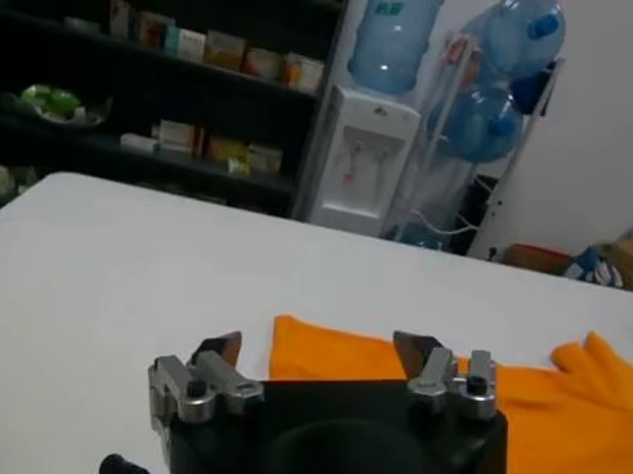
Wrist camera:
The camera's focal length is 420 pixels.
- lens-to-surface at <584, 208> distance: 86 in
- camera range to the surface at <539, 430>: 15 in
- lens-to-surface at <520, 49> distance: 56 in
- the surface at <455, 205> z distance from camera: 83 in
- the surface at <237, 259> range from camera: 20 in
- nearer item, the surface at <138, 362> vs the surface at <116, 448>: the surface at <116, 448>
